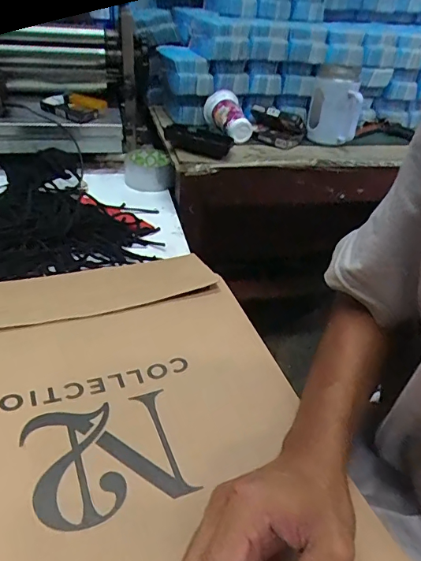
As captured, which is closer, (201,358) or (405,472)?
(405,472)

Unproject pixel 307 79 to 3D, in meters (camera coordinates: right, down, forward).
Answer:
(0.183, -0.380, 0.853)

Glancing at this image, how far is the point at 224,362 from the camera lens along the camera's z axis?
43.5cm

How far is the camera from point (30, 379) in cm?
38.2

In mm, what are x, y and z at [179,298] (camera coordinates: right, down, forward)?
(-34, 19, 491)

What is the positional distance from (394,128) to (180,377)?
76.9 cm

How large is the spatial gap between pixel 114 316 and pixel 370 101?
0.731 metres

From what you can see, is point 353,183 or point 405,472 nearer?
point 405,472

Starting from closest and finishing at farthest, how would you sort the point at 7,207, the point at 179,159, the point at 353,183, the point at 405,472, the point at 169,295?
the point at 405,472 → the point at 169,295 → the point at 7,207 → the point at 179,159 → the point at 353,183

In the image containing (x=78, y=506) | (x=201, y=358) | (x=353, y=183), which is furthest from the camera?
(x=353, y=183)

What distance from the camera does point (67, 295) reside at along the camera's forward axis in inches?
18.12

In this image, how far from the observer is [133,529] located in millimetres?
308

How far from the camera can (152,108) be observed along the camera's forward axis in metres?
0.903

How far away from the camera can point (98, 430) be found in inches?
14.22

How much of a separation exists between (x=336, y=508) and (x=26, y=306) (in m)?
0.329

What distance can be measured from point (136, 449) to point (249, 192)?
492mm

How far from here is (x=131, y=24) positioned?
78.5 cm

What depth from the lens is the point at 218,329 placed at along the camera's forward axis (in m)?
0.468

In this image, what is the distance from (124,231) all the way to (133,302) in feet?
0.658

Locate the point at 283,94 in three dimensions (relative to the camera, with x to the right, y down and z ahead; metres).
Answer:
(0.140, -0.356, 0.863)

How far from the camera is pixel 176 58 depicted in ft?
2.620

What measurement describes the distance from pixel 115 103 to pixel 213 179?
0.881 ft

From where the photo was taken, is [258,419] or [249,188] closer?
[258,419]
